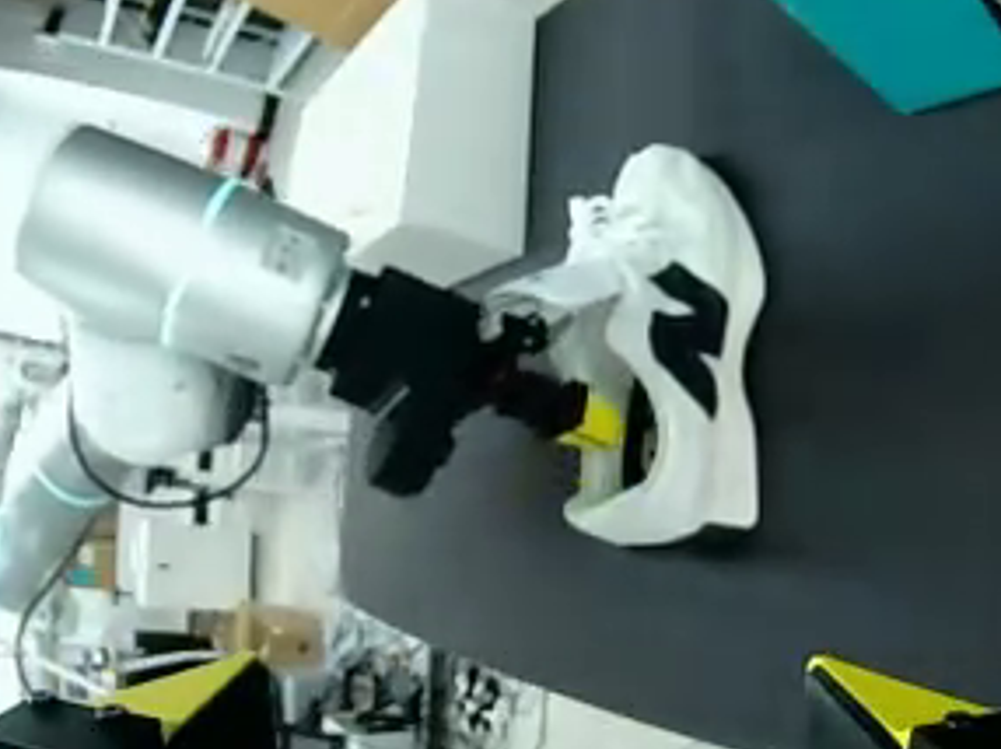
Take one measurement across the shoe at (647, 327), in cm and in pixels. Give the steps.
True size: about 23.5 cm
Edges: (612, 197), (702, 528)
Size in the image = sqrt((702 - 612)^2 + (528 - 197)^2) = 343 px
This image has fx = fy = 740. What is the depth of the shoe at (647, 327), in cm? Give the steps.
Depth = focal length * true size / size in the image = 740 * 23.5 / 343 = 50.7 cm
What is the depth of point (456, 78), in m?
0.69
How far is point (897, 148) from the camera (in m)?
0.41
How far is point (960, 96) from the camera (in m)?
0.37
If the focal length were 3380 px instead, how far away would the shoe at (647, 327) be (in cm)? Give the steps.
Depth = focal length * true size / size in the image = 3380 * 23.5 / 343 = 231.6 cm
